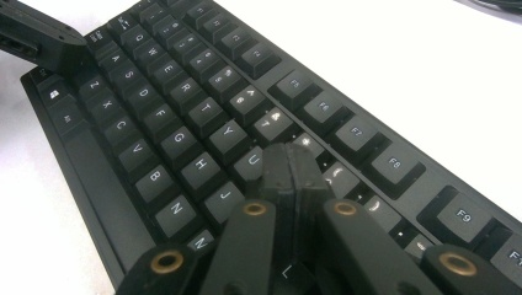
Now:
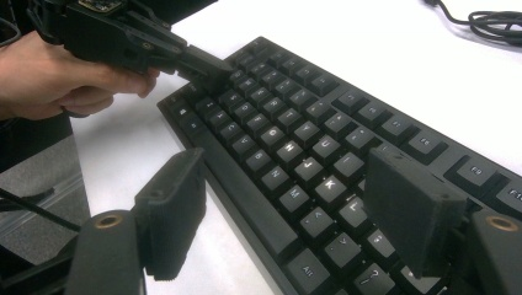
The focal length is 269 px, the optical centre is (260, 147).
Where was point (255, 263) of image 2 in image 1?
out of view
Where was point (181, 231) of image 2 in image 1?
on the gripper
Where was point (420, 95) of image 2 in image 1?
[389, 77]
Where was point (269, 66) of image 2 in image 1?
[185, 27]
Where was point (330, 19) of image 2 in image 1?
out of view
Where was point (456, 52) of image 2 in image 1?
[436, 16]
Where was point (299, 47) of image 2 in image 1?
out of view
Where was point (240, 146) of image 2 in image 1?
[131, 159]
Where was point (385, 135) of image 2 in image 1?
[340, 149]
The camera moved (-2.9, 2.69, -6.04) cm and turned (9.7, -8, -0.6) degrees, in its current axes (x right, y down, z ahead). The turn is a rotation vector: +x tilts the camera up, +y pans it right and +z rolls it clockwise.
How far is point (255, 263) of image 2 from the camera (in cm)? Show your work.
In image 1: out of view, so can't triangulate
Depth by eye ≈ 15.8 cm
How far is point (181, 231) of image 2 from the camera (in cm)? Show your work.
In image 1: it moves with the camera, so can't triangulate
Depth by eye ≈ 7.3 cm
